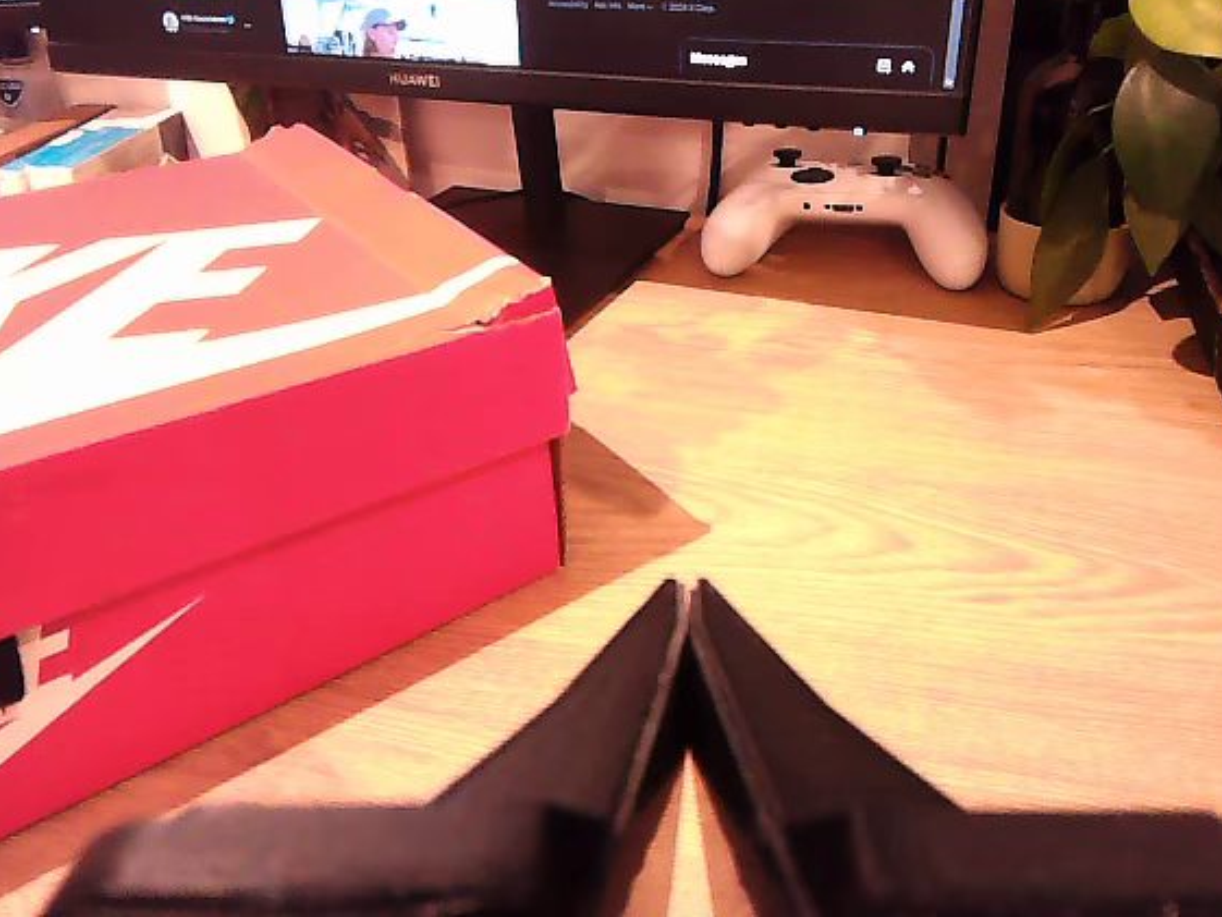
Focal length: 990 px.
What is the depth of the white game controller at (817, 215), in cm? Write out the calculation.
True size: about 15.0 cm
Endpoints: (714, 209), (986, 225)
Size in pixels = sqrt((986 - 714)^2 + (225 - 209)^2) = 272 px
Depth = focal length * true size / size in pixels = 990 * 15.0 / 272 = 54.6 cm
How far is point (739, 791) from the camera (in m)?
0.087
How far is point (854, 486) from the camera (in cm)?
39.0
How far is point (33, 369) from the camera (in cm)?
26.0
